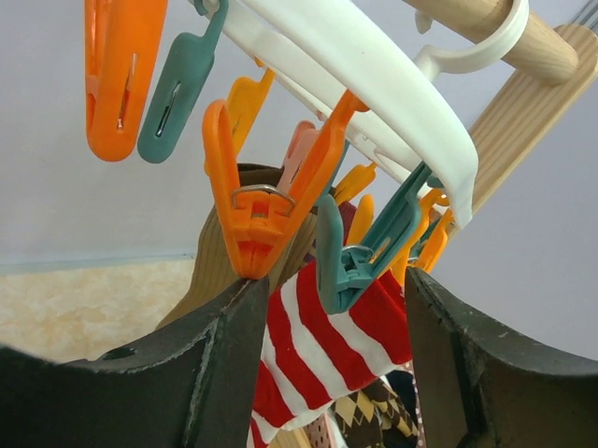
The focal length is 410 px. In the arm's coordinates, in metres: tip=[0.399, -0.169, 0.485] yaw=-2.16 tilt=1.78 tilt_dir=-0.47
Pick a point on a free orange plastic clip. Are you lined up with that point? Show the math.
Free orange plastic clip: pixel (123, 22)
Going straight down, the gripper lands at: (335, 276)
Error right in the image ≈ -0.096 m
Error up in the image ≈ 0.027 m
Image right, in the arm's axes = (cos(yaw), sin(yaw)) = (cos(-2.16), sin(-2.16)) = (-0.556, -0.831)
Image up, in the arm's axes = (-sin(yaw), cos(yaw)) = (0.831, -0.556)
Move = error right × image right + error up × image up = -0.096 × (-0.556, -0.831) + 0.027 × (0.831, -0.556) = (0.076, 0.065) m
New position = tip + move = (0.399, -0.169) + (0.076, 0.065) = (0.475, -0.104) m
Length of the move = √(0.076² + 0.065²) = 0.100 m
Lined up (within 0.02 m)? 0.100 ≥ 0.02, so no
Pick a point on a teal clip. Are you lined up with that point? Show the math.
Teal clip: pixel (190, 58)
Going straight down, the gripper lands at: (335, 276)
Error right in the image ≈ -0.080 m
Error up in the image ≈ 0.057 m
Image right, in the arm's axes = (cos(yaw), sin(yaw)) = (cos(-2.16), sin(-2.16)) = (-0.556, -0.831)
Image up, in the arm's axes = (-sin(yaw), cos(yaw)) = (0.831, -0.556)
Move = error right × image right + error up × image up = -0.080 × (-0.556, -0.831) + 0.057 × (0.831, -0.556) = (0.092, 0.035) m
New position = tip + move = (0.399, -0.169) + (0.092, 0.035) = (0.491, -0.134) m
Length of the move = √(0.092² + 0.035²) = 0.098 m
Lined up (within 0.02 m)? 0.098 ≥ 0.02, so no
